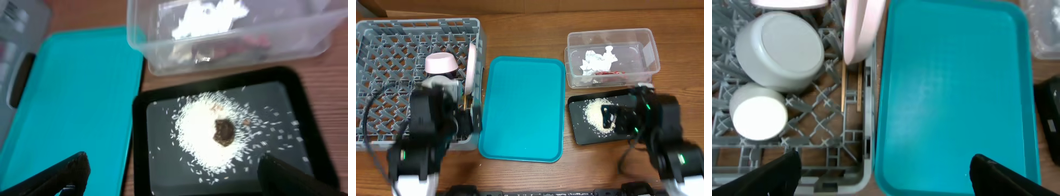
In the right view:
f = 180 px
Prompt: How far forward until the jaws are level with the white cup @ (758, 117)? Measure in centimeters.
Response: 11.1 centimeters

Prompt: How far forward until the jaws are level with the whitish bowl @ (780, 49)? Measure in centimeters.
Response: 16.6 centimeters

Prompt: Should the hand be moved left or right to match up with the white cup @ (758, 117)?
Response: Left

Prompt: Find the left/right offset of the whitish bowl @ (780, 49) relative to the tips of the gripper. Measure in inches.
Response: 5.5 inches left

